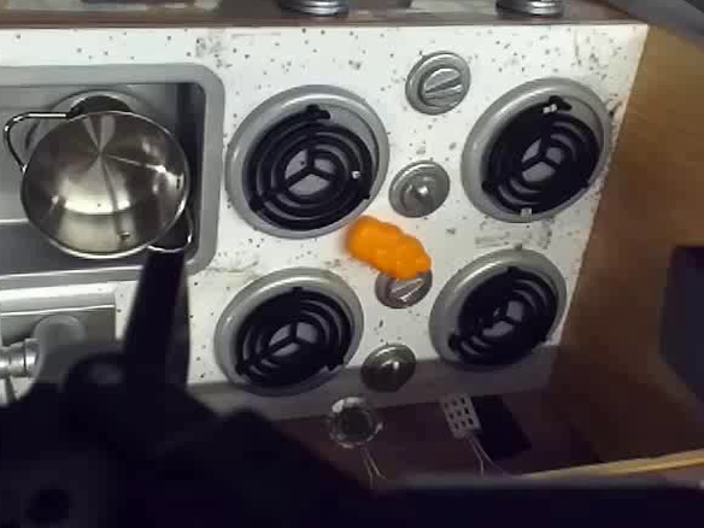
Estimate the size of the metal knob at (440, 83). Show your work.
True span ≈ 5.0 cm
Opposite edges: (406, 83), (469, 83)
Span in pixels = 469 - 406 = 63 px
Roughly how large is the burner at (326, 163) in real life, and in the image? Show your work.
True span ≈ 12.5 cm
Opposite edges: (228, 158), (384, 166)
Span in pixels = sqrt((384 - 228)^2 + (166 - 158)^2) = 156 px
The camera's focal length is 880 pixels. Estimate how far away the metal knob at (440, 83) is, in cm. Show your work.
Distance = focal length * true span / span in pixels = 880 * 5.0 / 63 = 69.8 cm
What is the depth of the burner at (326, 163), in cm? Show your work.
Distance = focal length * true span / span in pixels = 880 * 12.5 / 156 = 70.5 cm
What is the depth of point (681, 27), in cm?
73.2
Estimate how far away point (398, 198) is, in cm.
72.9
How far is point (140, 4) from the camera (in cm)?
70.3
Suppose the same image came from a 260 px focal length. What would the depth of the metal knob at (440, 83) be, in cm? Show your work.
Distance = focal length * true span / span in pixels = 260 * 5.0 / 63 = 20.6 cm
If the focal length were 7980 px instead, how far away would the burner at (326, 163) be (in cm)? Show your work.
Distance = focal length * true span / span in pixels = 7980 * 12.5 / 156 = 639.4 cm
